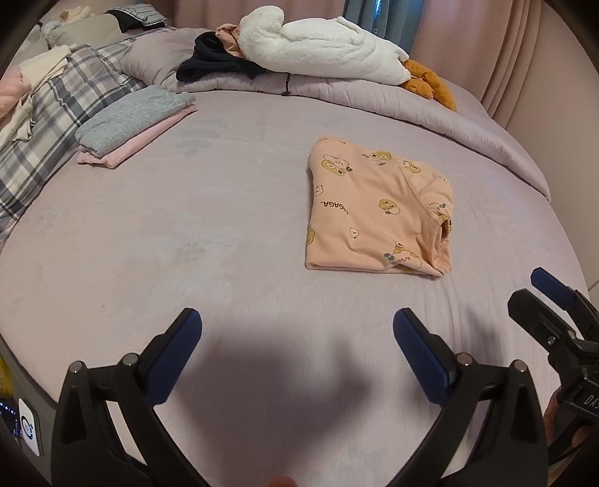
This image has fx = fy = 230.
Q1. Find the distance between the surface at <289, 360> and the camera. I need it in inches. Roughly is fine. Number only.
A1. 7

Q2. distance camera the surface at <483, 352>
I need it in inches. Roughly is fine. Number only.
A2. 7

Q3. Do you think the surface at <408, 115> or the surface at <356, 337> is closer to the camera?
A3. surface at <356, 337>

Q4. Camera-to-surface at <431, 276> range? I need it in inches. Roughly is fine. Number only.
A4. 9

